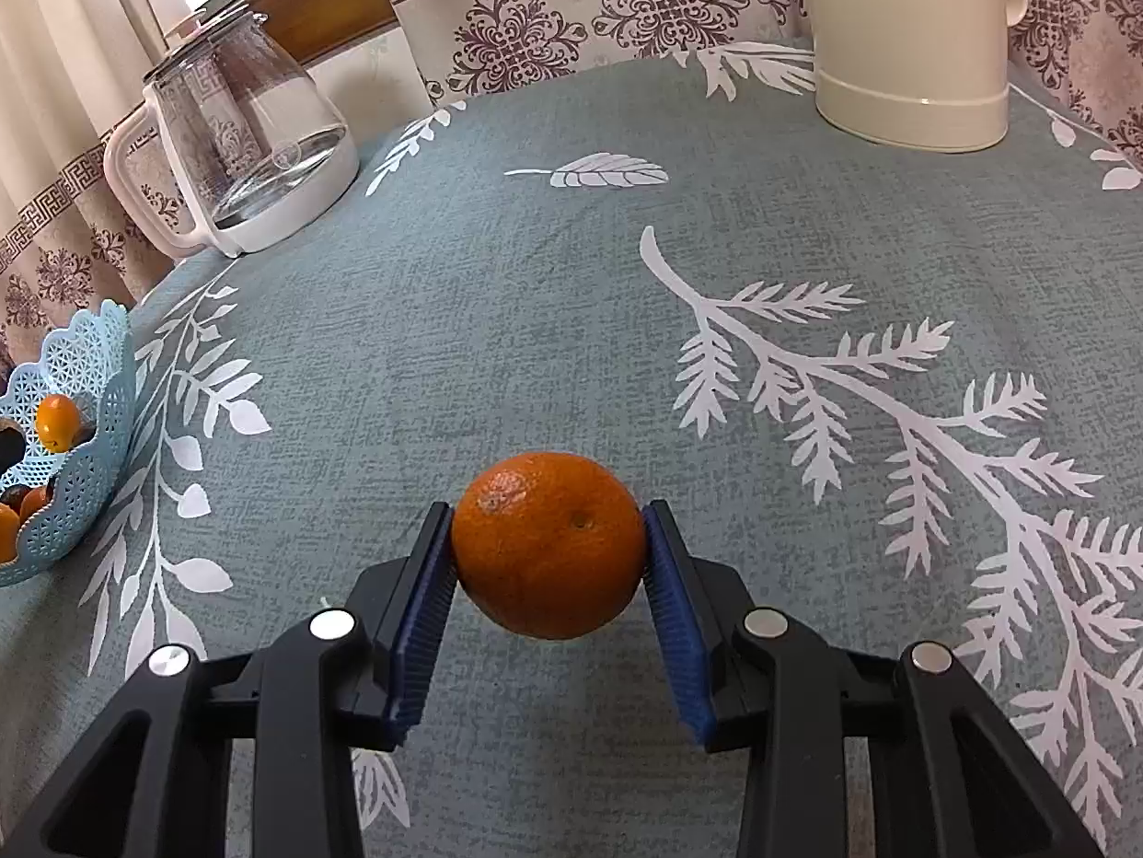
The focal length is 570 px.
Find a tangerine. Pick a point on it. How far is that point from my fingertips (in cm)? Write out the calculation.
Where the fingertips would meet: at (554, 528), depth ≈ 12.9 cm
Tangerine: at (546, 530), depth ≈ 10.1 cm
Ahead = object depth − fingertip depth = 10.1 − 12.9 = -2.8 cm
Right of the fingertips ≈ -0.2 cm
Down from the fingertips ≈ -0.7 cm
Distance = √(ahead² + right² + down²) = √((-2.8)² + (-0.2)² + (-0.7)²) = 2.9 cm
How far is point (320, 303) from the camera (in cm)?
29.2
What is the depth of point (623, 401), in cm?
18.0
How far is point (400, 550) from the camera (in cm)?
16.8
